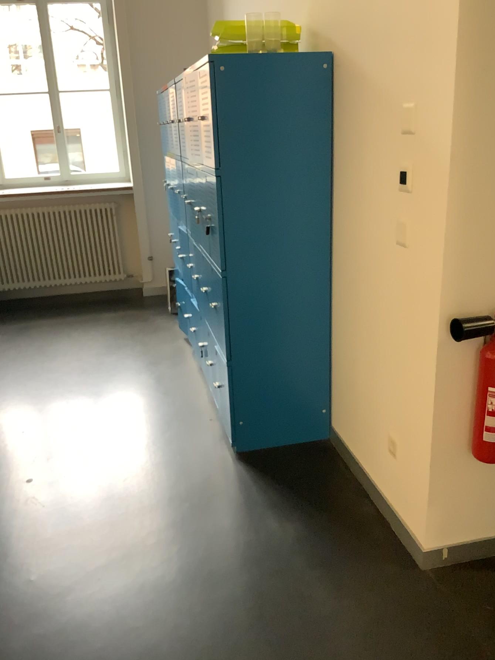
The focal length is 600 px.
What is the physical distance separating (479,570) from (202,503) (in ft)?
3.57

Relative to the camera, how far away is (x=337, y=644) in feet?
5.84

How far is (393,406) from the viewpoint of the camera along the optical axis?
2.17 m

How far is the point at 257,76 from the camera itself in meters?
2.33

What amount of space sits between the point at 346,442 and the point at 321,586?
842mm

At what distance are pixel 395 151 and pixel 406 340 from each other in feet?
2.02

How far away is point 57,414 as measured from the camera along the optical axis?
10.9 ft

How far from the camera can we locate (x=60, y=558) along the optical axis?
219 cm

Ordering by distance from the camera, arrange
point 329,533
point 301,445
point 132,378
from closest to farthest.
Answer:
point 329,533 → point 301,445 → point 132,378

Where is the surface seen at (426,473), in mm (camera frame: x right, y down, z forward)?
(582, 465, 1934)

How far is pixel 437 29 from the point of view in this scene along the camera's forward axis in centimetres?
158

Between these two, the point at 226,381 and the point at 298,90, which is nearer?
the point at 298,90

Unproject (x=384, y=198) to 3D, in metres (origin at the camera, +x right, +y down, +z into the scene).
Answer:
(0.48, -0.45, 2.06)

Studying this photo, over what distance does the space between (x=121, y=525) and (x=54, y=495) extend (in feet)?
1.33

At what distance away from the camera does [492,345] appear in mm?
1821

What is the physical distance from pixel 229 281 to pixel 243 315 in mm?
169

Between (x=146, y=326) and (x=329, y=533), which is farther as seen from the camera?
(x=146, y=326)

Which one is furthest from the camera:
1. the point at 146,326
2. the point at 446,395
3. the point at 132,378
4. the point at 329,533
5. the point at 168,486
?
the point at 146,326

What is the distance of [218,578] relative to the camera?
207 centimetres

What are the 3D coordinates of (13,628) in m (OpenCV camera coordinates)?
(-0.75, 0.95, 1.91)

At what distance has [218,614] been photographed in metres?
1.91

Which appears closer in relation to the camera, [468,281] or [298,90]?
[468,281]

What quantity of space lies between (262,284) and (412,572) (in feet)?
4.19
